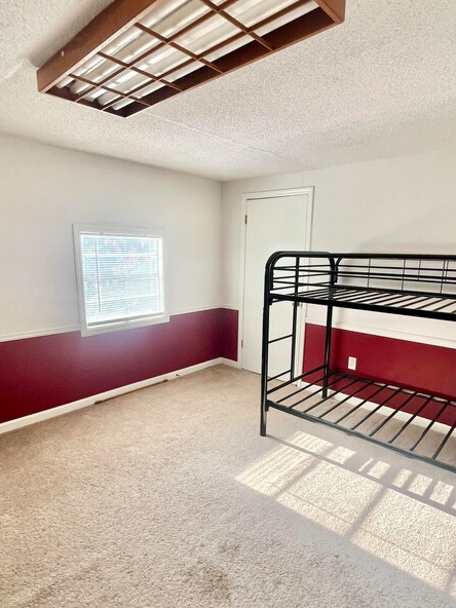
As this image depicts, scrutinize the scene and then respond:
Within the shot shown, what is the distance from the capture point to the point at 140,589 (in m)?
1.31

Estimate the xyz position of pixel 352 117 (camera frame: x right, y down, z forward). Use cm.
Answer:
(69, -101, 184)

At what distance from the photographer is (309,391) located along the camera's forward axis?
3075 mm

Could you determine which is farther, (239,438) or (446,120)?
(239,438)

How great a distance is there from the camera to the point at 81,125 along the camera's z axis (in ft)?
6.95

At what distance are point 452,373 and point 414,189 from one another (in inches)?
54.3

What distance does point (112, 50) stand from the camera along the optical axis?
1305 millimetres

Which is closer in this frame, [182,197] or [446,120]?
[446,120]

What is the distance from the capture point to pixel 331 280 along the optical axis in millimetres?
2623

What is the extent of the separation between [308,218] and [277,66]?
71.6 inches

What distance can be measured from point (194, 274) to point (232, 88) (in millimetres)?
2207

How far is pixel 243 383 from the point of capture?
3434 millimetres

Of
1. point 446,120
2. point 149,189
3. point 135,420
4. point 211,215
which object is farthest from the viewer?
point 211,215

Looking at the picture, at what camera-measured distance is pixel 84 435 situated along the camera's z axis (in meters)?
2.46

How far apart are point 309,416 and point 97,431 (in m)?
1.58

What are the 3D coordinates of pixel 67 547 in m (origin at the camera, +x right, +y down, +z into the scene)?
(-0.73, 1.13, 1.52)

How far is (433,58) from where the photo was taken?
49.5 inches

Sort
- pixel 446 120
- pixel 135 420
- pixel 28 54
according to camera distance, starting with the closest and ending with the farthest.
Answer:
pixel 28 54 → pixel 446 120 → pixel 135 420

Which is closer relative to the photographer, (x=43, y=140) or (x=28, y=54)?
(x=28, y=54)

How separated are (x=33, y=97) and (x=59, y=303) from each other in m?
1.44

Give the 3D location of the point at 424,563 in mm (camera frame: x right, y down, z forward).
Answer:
(883, 1161, 1394)

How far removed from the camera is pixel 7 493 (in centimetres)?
188

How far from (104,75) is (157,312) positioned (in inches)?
84.3
